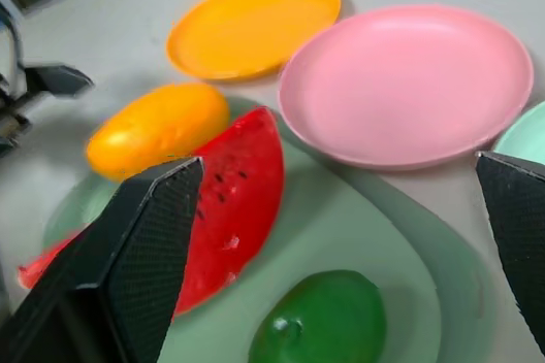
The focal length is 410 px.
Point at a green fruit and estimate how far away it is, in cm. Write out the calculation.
Pixel: (321, 336)
Edges: (259, 328), (385, 328)
Size in the image = 385 - 259 = 126 px
Real size ≈ 5.6 cm
Distance = focal length * real size / size in the image = 410 * 5.6 / 126 = 18.2 cm
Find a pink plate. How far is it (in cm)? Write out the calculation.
Pixel: (402, 88)
Edges: (280, 87), (531, 87)
Size in the image = 531 - 280 = 251 px
Real size ≈ 18.5 cm
Distance = focal length * real size / size in the image = 410 * 18.5 / 251 = 30.2 cm
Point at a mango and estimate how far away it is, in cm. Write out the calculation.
Pixel: (172, 120)
Edges: (90, 162), (223, 96)
Size in the image = sqrt((223 - 90)^2 + (162 - 96)^2) = 148 px
Real size ≈ 10.9 cm
Distance = focal length * real size / size in the image = 410 * 10.9 / 148 = 30.2 cm
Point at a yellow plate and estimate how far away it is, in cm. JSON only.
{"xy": [248, 29], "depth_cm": 44.7}
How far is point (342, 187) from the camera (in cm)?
27.4
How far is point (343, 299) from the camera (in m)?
0.18
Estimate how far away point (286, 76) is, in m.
0.35
